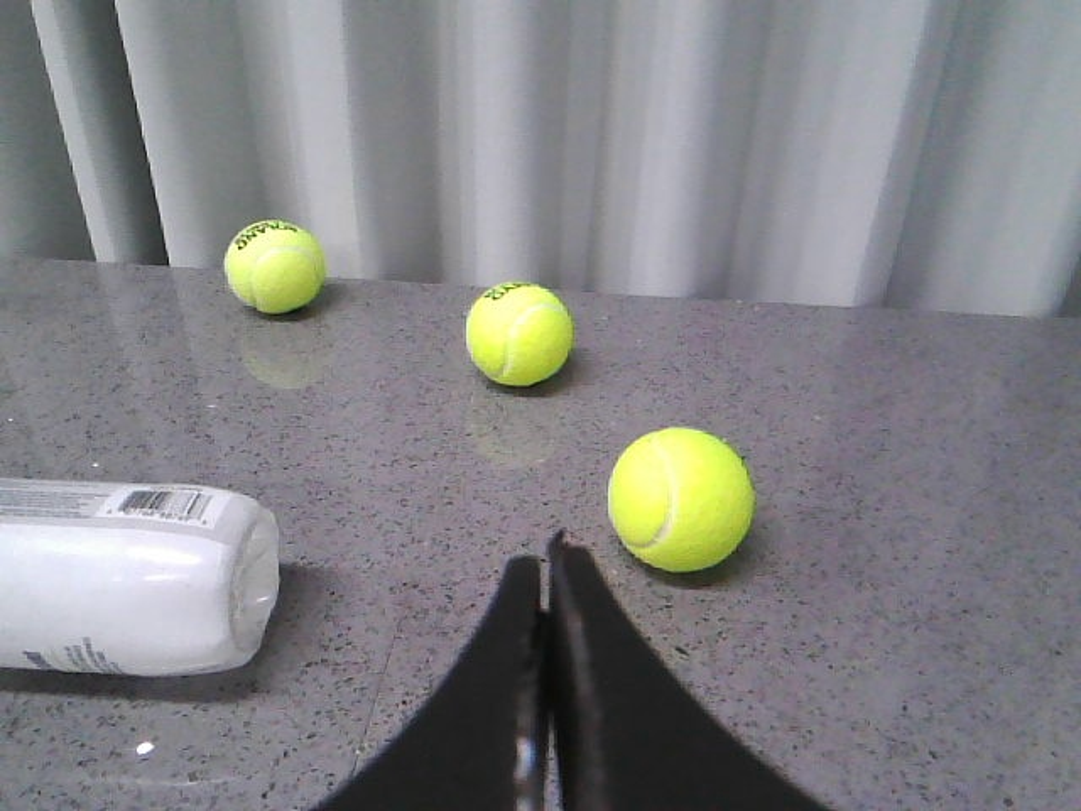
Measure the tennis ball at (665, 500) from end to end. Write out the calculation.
True size ~ 6.6 cm
Edges: (608, 500), (754, 500)
Size in pixels = 754 - 608 = 146 px
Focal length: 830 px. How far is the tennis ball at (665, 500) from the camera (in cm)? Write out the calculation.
Depth = focal length * true size / size in pixels = 830 * 6.6 / 146 = 37.5 cm
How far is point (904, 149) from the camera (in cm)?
60.5
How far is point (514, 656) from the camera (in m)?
0.085
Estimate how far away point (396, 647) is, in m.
0.353
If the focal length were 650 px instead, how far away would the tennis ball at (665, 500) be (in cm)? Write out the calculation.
Depth = focal length * true size / size in pixels = 650 * 6.6 / 146 = 29.4 cm
